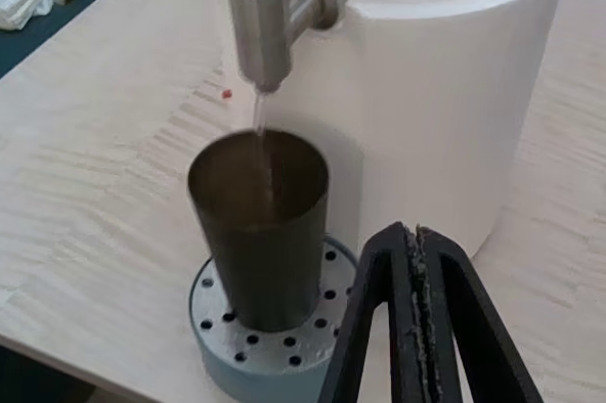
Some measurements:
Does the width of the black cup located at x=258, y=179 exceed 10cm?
No
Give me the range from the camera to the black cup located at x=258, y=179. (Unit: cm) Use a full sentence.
Measured from the camera, the black cup located at x=258, y=179 is 39.5cm away.
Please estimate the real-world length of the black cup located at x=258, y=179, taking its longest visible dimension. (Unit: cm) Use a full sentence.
A ruler laid along the black cup located at x=258, y=179 would read about 12.2cm.
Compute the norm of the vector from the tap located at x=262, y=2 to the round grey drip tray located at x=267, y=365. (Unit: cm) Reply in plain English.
Straight-line distance, the tap located at x=262, y=2 to the round grey drip tray located at x=267, y=365: 22.2cm.
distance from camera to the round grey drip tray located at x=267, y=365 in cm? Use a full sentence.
The camera's distance to the round grey drip tray located at x=267, y=365 comes out to 41.7cm.
